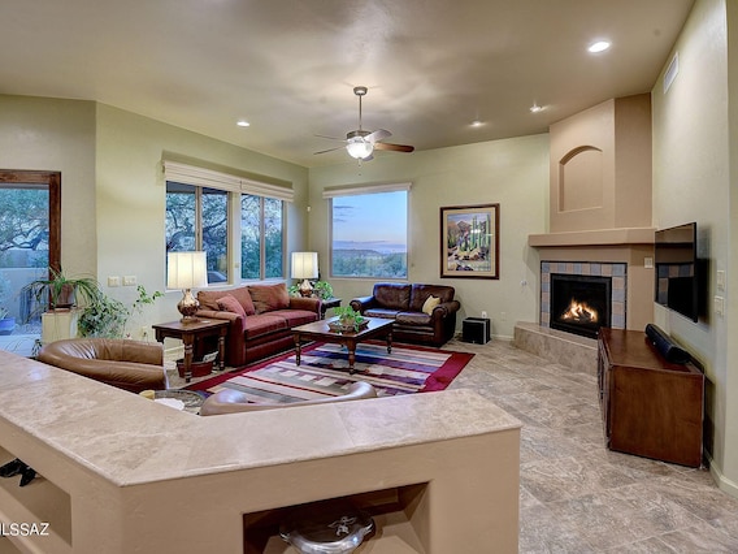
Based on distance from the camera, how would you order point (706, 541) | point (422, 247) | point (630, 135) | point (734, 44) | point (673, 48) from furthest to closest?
point (422, 247) > point (630, 135) > point (673, 48) > point (734, 44) > point (706, 541)

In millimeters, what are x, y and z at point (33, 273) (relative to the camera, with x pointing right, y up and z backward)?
(-3882, 37, -4458)

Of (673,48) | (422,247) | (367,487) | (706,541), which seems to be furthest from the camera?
(422,247)

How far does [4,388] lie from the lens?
1130 millimetres

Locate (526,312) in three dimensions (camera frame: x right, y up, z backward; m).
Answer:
(2.41, -0.55, -6.22)

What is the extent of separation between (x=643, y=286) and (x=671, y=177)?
1.37 m

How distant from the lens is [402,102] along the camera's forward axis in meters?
4.68

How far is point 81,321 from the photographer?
422 centimetres

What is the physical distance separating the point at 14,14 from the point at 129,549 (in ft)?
12.8

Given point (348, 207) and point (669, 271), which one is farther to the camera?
point (348, 207)

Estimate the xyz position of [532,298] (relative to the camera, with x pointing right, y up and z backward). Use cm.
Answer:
(247, -33, -616)

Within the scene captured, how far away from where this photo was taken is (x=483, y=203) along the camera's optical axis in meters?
6.53

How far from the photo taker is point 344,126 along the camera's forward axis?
18.1ft

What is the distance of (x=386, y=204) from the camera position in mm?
7437

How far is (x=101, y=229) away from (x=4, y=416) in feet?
14.1

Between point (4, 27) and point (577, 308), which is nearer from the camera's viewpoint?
point (4, 27)

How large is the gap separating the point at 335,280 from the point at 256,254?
1658mm

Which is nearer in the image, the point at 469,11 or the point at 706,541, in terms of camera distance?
the point at 706,541

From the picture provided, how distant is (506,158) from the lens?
632cm

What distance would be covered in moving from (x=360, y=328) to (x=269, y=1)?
3.34m

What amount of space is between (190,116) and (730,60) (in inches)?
201

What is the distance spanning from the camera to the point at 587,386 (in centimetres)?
420

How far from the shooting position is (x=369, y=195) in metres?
7.54
